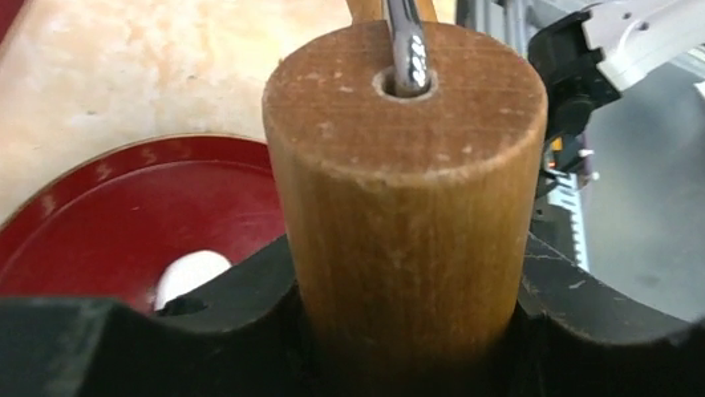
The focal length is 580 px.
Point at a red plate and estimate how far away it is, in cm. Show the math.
Location: (171, 197)
Edges: (81, 166), (153, 298)
Size in pixels = √((153 − 81)² + (298 − 166)²) = 150 px
Real size ≈ 10.1 cm
Distance = focal length × real size ÷ size in pixels = 580 × 10.1 ÷ 150 = 39.1 cm
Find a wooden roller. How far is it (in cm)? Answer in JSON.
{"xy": [406, 173], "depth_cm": 5.3}
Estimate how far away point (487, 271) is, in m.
0.065
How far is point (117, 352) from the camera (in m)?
0.033
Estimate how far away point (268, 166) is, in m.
0.458
